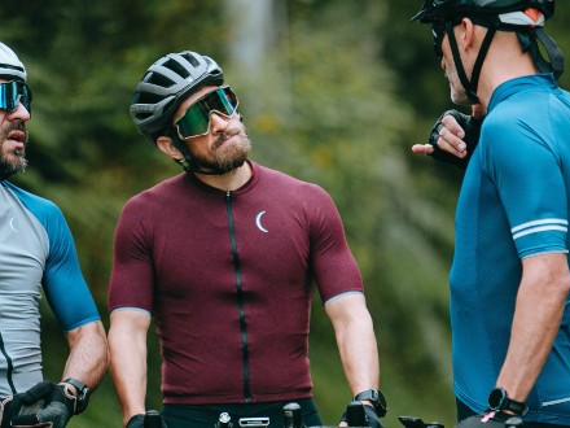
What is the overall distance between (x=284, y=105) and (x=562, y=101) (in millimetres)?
15680

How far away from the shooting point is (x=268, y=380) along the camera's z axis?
10.8 meters

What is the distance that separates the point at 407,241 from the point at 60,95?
1007 cm

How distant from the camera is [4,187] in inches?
419

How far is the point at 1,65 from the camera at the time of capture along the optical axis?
34.3ft

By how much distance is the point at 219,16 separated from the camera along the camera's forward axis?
23400 millimetres

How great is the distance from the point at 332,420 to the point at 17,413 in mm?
12752

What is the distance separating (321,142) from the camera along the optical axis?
25.8 metres

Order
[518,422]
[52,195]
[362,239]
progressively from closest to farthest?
[518,422] < [52,195] < [362,239]

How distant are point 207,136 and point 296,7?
2163 cm

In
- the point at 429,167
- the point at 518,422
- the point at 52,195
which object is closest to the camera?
the point at 518,422

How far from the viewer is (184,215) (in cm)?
1116

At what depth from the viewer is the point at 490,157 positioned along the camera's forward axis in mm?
8839

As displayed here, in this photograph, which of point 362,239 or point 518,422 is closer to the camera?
point 518,422

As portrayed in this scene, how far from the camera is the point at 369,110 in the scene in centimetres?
2684

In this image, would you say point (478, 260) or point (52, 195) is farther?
point (52, 195)

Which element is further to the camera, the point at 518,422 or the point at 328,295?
the point at 328,295

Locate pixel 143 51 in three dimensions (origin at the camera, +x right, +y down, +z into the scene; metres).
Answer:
(-1.13, -1.30, 20.47)

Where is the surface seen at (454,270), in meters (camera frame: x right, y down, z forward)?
(0.62, 0.21, 9.42)

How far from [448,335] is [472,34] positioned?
816 inches

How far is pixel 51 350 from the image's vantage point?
17.6m

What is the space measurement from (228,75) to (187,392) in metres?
12.1

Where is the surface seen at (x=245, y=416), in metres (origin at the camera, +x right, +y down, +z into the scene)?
(-0.17, 0.85, 10.73)
